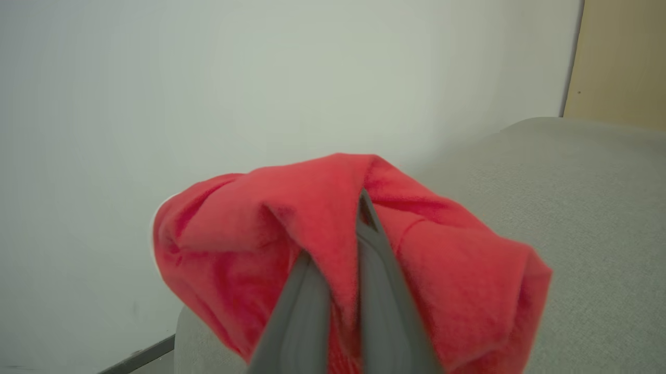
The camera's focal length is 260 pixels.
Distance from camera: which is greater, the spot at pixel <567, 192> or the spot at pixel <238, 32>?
spot at pixel <238, 32>
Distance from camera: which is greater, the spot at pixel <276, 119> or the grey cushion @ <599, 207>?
spot at pixel <276, 119>
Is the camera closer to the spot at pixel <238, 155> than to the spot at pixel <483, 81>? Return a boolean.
True
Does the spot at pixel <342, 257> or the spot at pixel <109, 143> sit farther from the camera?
spot at pixel <109, 143>
